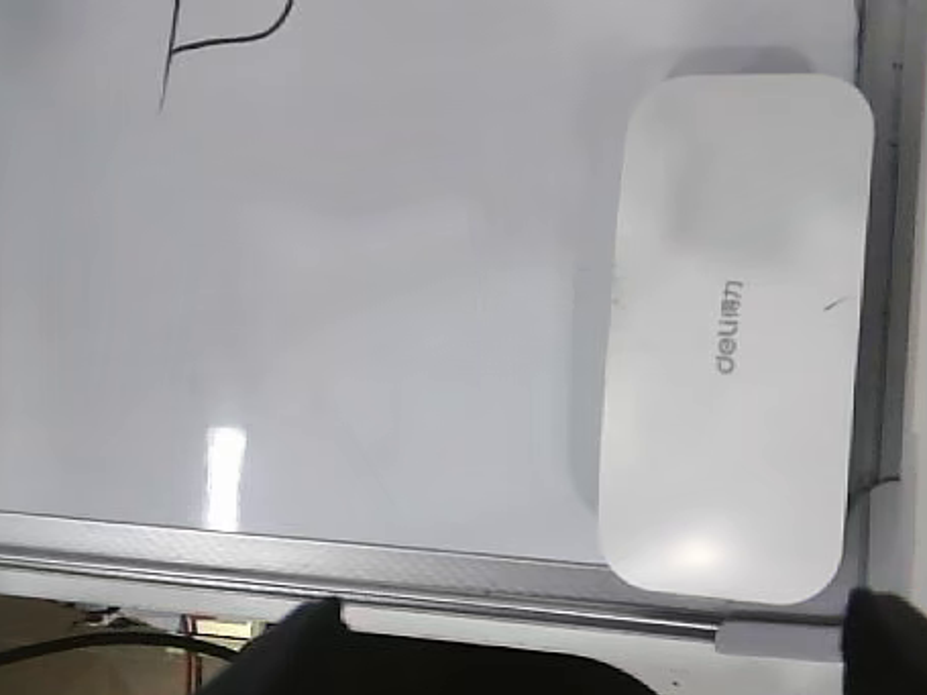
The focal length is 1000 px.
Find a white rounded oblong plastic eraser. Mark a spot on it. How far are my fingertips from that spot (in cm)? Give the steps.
Where the fingertips would meet: at (590, 661), depth ≈ 12.1 cm
White rounded oblong plastic eraser: at (746, 172), depth ≈ 25.0 cm
Forward = object depth - fingertip depth = 25.0 - 12.1 = 12.9 cm
Right of the fingertips ≈ 3.8 cm
Down from the fingertips ≈ -9.5 cm
Distance = √(forward² + right² + down²) = √(12.9² + 3.8² + (-9.5)²) = 16.5 cm
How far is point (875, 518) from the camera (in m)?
0.263
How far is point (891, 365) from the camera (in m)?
0.267
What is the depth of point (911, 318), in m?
0.272
